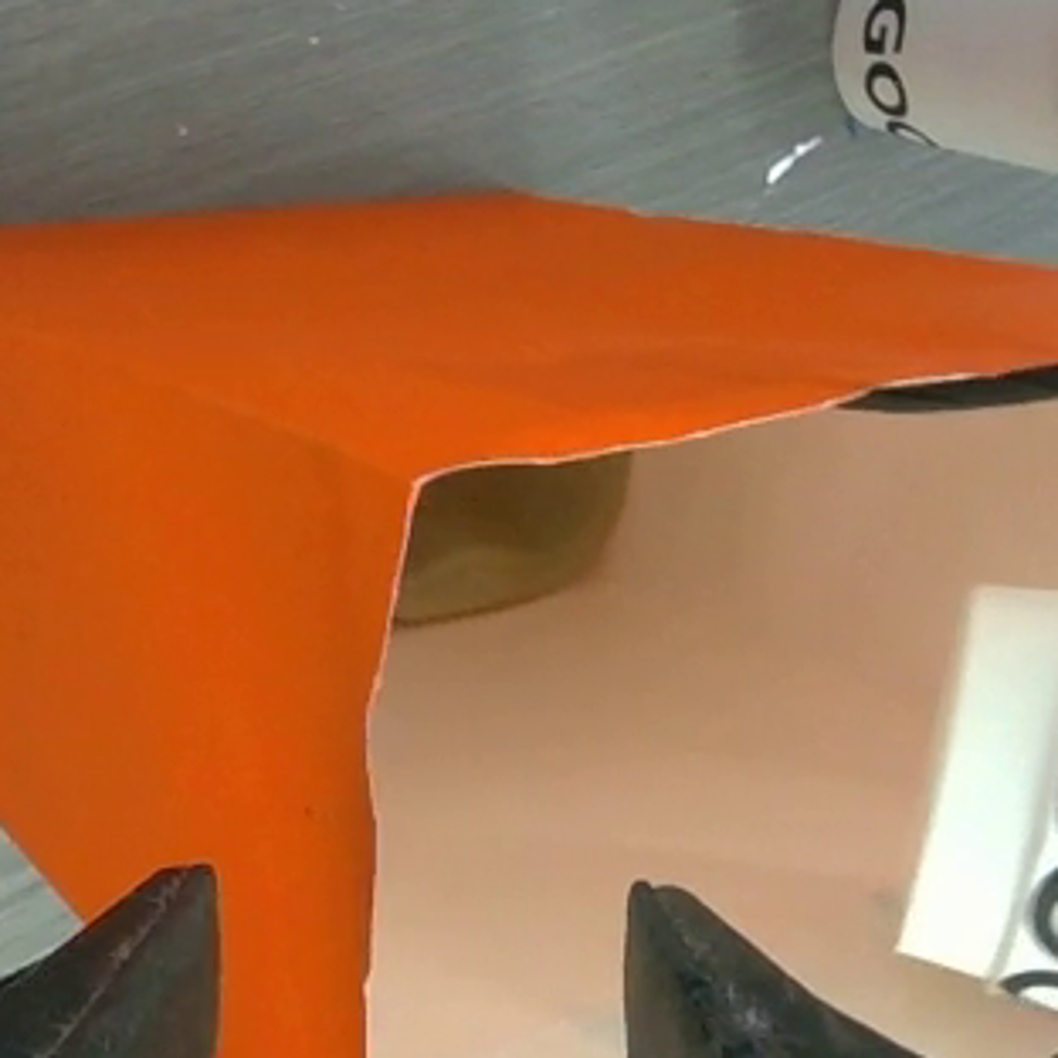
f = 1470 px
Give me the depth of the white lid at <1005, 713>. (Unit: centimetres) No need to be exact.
21 centimetres
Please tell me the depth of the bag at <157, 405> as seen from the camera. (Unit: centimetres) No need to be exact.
18 centimetres
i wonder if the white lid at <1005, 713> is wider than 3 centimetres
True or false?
false
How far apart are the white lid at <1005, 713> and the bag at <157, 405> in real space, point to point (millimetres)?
128 millimetres
